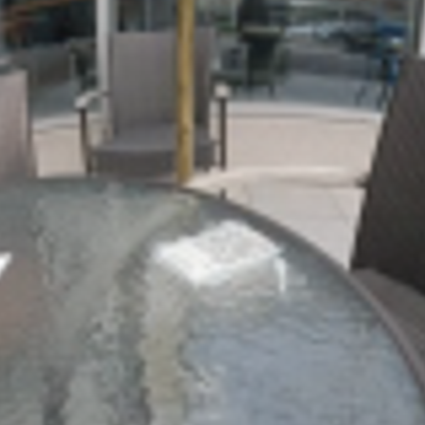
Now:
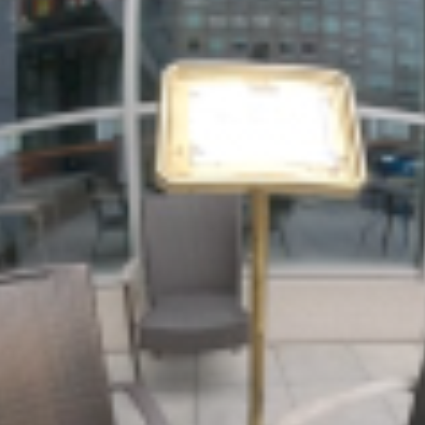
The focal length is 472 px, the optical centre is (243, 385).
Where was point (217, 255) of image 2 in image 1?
hidden
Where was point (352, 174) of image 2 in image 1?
out of view
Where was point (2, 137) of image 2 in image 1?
out of view
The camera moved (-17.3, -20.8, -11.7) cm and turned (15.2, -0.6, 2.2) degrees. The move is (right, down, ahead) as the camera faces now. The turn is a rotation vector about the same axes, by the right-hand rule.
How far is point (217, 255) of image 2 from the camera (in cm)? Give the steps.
In image 1: hidden, so can't triangulate
Estimated depth: about 243.7 cm
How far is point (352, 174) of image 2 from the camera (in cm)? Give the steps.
In image 1: out of view, so can't triangulate
Estimated depth: about 90.9 cm
